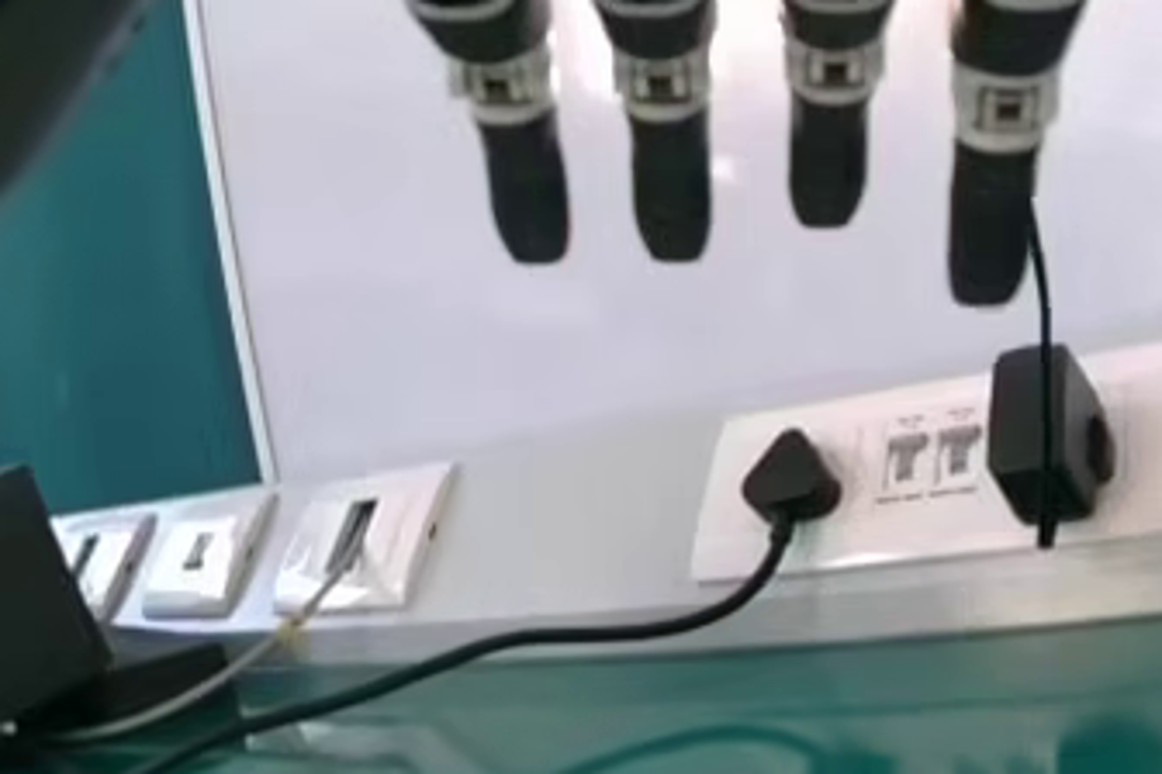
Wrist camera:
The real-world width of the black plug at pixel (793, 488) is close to 4 centimeters.
